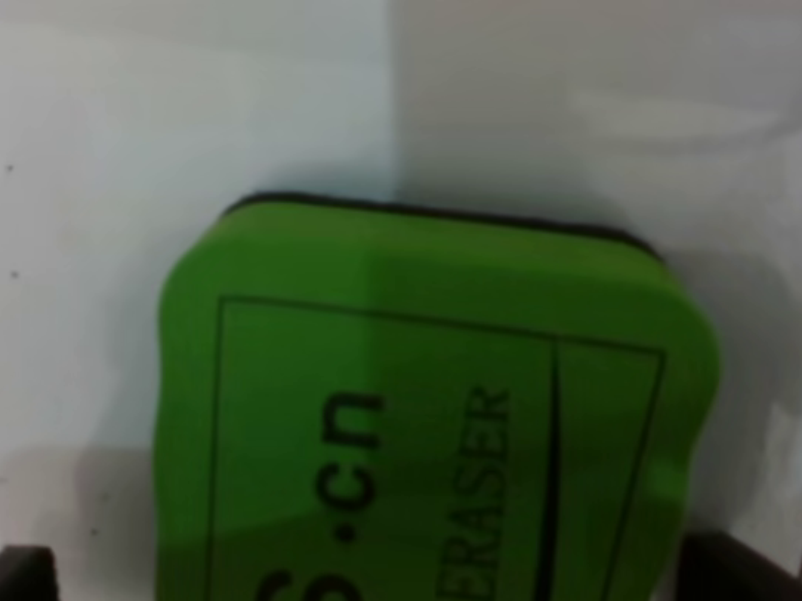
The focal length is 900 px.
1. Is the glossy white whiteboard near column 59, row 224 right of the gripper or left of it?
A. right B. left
B
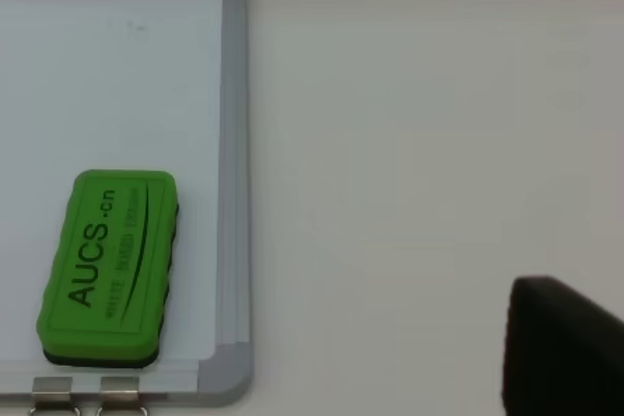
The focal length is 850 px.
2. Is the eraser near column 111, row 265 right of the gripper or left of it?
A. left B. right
A
